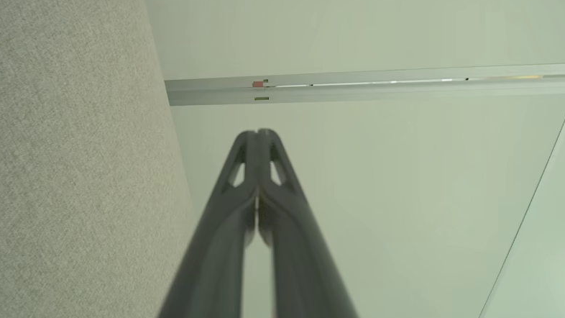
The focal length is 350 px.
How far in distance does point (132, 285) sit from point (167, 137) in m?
0.184

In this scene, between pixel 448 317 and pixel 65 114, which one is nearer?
pixel 65 114

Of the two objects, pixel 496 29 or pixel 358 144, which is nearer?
pixel 496 29

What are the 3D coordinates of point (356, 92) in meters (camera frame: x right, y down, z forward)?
(0.165, -0.151, 0.800)

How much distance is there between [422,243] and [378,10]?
0.710m

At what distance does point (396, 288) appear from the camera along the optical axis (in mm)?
1231

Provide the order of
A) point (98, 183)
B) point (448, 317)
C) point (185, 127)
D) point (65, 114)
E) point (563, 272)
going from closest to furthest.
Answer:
point (65, 114), point (98, 183), point (185, 127), point (563, 272), point (448, 317)

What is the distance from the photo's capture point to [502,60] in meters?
0.764

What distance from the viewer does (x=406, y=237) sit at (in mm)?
1086

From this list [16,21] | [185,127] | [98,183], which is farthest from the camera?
[185,127]

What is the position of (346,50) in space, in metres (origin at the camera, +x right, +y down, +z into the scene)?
(0.137, -0.232, 0.746)

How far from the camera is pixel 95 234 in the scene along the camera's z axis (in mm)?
268

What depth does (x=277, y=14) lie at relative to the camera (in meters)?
0.692

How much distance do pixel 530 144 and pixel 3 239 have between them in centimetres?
103.1

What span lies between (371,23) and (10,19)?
66.4cm

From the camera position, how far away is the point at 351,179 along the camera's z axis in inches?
37.78

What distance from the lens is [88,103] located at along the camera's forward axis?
25.1cm

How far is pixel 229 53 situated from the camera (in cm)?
74.3

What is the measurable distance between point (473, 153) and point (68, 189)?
0.911 m

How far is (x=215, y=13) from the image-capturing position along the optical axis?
0.685 metres

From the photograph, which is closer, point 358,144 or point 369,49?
point 369,49

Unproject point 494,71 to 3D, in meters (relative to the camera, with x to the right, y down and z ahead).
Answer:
(0.450, -0.188, 0.772)

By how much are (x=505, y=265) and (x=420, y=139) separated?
22.23 inches
